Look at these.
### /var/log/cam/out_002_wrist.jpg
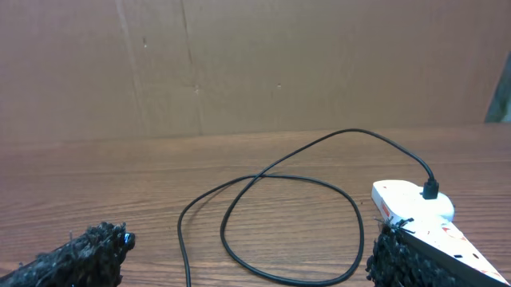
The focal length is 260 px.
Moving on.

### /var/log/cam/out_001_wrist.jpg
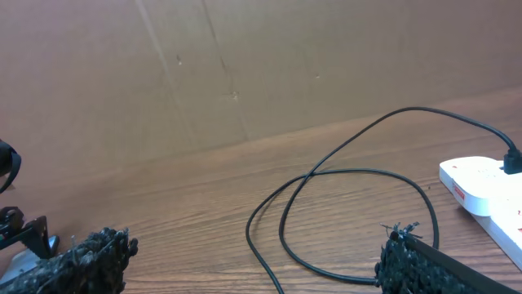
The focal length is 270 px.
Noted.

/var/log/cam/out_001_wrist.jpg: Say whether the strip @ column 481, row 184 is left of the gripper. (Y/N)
N.

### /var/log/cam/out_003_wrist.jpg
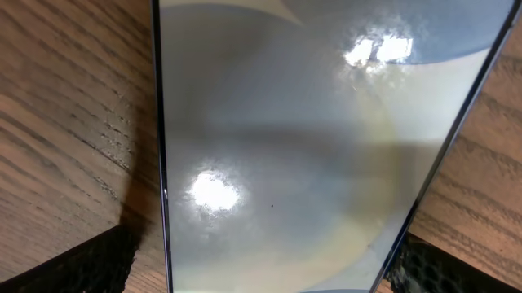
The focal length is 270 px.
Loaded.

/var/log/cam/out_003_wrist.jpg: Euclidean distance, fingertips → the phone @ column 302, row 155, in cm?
3.7

